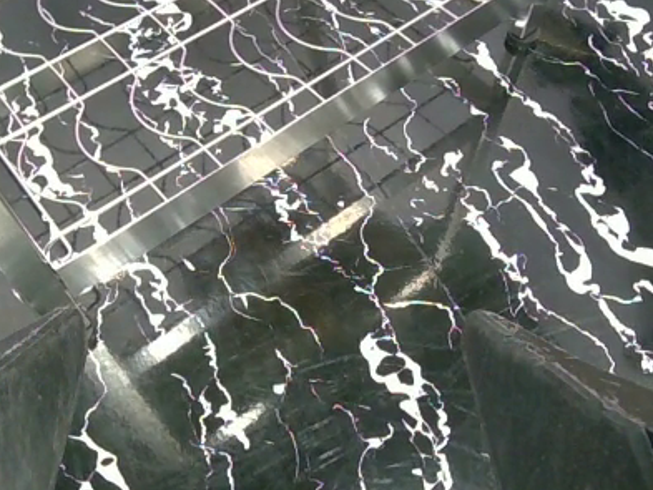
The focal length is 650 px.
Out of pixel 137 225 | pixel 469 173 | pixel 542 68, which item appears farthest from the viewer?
pixel 542 68

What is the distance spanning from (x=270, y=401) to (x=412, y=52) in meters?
0.214

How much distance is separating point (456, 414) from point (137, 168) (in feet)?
0.828

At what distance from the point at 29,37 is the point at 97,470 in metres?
0.341

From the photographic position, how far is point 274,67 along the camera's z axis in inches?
18.72

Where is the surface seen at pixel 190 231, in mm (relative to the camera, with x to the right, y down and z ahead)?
(-85, -8, 401)

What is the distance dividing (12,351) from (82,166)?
1.114ft

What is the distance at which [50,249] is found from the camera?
392 millimetres

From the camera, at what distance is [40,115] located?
44.8cm

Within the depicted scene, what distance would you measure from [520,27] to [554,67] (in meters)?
0.038

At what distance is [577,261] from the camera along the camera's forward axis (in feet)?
1.304

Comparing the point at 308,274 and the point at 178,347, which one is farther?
the point at 308,274

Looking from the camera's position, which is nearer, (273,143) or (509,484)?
(509,484)

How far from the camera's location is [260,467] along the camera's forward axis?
0.330m

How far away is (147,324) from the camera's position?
1.208 ft

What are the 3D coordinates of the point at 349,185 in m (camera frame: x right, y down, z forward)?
(0.014, -0.039, 0.422)

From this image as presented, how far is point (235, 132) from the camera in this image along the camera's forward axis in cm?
44.2

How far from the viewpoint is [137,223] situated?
0.314 meters

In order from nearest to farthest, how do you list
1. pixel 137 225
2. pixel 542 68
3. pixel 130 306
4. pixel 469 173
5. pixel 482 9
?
pixel 137 225 < pixel 130 306 < pixel 482 9 < pixel 469 173 < pixel 542 68

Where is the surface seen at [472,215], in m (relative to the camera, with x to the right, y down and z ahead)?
(0.091, -0.019, 0.413)

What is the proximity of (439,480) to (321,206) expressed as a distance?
176 mm

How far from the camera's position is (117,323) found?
368 mm
